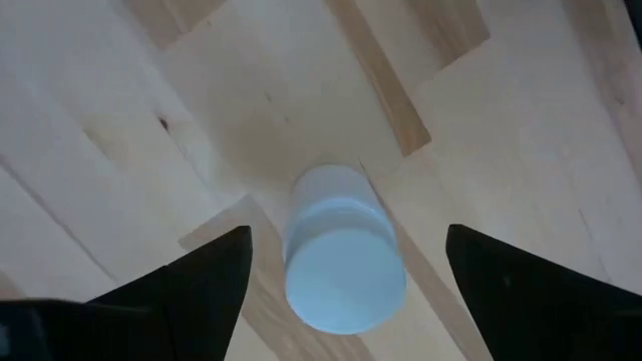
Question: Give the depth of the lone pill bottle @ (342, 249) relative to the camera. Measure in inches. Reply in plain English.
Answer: 3.5 inches, roughly.

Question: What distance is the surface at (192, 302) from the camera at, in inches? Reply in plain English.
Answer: 2.6 inches from the camera.

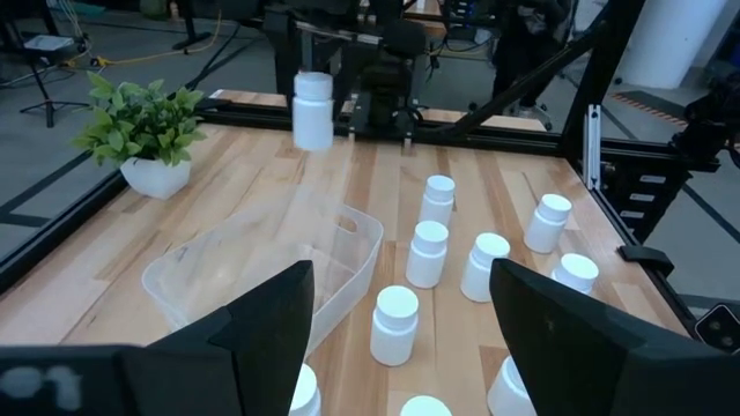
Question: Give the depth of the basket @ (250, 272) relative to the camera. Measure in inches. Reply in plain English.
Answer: 16.9 inches, roughly.

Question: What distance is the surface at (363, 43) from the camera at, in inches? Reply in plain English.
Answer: 13.4 inches from the camera.

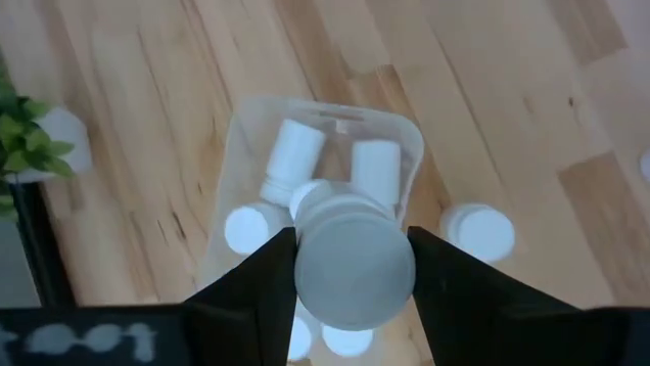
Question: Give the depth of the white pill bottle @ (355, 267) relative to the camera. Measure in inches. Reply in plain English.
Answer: 3.7 inches, roughly.

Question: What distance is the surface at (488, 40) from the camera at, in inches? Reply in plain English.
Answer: 11.4 inches from the camera.

